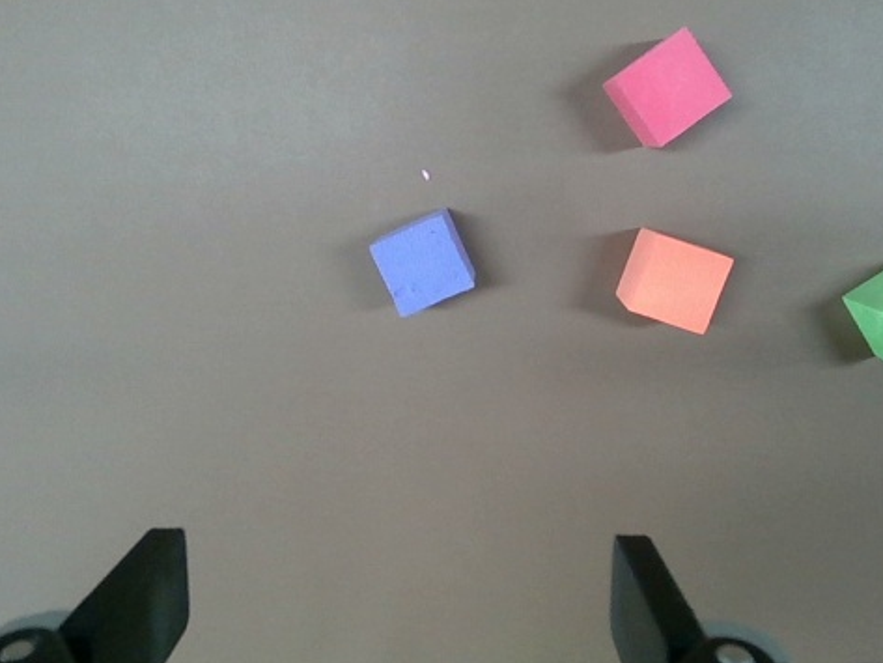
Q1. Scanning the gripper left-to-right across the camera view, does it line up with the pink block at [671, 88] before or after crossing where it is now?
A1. after

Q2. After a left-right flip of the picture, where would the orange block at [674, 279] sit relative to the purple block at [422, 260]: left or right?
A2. left

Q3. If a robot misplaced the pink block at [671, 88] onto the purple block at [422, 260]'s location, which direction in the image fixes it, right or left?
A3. right

